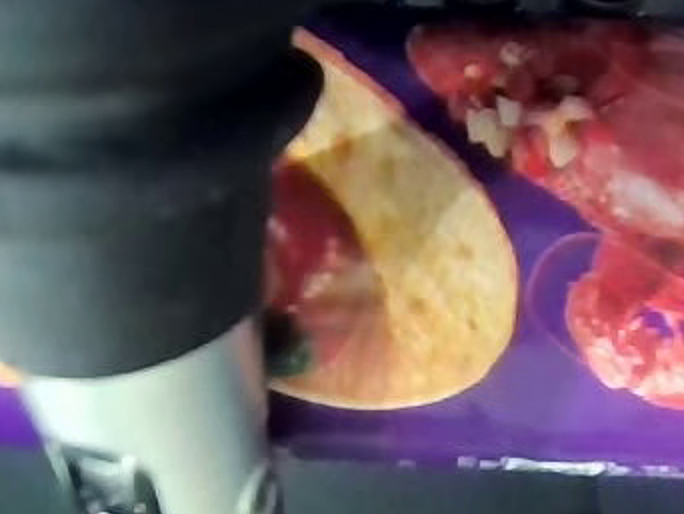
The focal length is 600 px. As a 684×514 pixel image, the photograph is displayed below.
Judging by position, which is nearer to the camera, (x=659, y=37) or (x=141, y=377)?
(x=141, y=377)

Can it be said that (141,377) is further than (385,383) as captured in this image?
No

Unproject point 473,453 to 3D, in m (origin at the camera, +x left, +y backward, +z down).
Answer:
(-0.019, -0.088, 0.028)

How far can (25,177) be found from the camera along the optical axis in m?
0.05

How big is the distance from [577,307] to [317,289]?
0.04 metres

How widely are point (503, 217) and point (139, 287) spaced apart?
0.154 ft

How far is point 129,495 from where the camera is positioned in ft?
0.24

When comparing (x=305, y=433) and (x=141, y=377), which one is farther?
(x=305, y=433)

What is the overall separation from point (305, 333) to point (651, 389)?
0.158 feet

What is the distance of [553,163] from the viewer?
7.8 cm

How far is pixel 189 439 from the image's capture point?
0.224 feet

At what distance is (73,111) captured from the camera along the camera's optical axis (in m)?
0.05

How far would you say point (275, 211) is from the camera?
0.260 feet

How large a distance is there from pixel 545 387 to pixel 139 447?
0.05 metres

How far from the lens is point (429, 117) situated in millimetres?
79

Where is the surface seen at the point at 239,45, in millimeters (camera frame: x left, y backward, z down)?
(8, -49, -17)

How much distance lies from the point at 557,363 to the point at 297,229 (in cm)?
4.0

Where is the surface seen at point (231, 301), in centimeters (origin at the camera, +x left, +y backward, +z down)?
(1.1, -6.3, 0.4)

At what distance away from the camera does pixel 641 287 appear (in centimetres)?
7.9

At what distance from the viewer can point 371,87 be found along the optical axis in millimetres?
79

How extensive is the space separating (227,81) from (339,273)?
36 mm
